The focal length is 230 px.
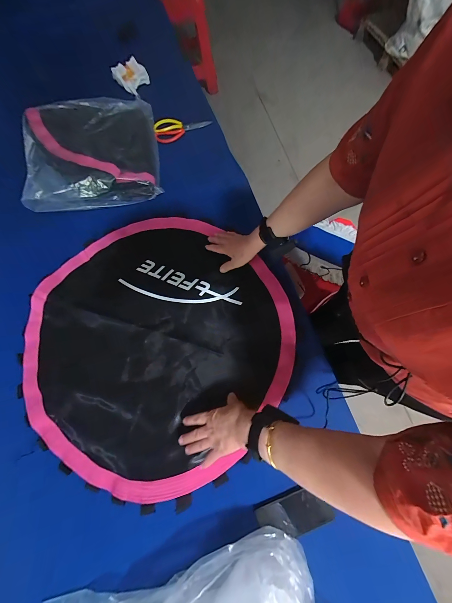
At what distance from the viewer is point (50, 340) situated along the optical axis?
0.610 m

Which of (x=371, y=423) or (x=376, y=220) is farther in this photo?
(x=371, y=423)

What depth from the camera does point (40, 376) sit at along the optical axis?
1.974ft

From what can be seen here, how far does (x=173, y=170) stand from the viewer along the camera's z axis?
0.885 m

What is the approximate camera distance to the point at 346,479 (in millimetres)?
263

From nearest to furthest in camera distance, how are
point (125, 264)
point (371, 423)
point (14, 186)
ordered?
point (125, 264) < point (14, 186) < point (371, 423)

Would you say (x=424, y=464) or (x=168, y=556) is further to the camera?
(x=168, y=556)

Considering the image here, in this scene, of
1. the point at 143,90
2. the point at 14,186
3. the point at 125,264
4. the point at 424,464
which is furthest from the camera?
the point at 14,186

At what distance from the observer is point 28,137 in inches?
28.06

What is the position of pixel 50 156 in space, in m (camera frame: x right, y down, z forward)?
(-0.514, -0.426, 0.680)

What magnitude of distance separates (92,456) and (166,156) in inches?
37.43

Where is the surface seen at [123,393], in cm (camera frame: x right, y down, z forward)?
(-25.9, 23.4, 58.7)

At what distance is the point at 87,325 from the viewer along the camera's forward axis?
2.046 feet

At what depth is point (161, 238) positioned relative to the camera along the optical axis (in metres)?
0.716

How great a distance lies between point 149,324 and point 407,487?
1.910 ft

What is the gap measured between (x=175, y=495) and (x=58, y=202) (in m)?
0.844

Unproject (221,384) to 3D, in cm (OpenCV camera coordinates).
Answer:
(-1.1, 21.1, 58.7)

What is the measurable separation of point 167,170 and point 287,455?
36.37 inches

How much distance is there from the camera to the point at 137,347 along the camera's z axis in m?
0.616

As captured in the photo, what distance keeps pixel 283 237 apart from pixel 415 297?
36.3 centimetres

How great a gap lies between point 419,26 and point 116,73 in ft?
6.616

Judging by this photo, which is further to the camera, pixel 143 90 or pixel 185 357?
pixel 143 90

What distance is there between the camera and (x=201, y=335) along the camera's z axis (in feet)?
2.048
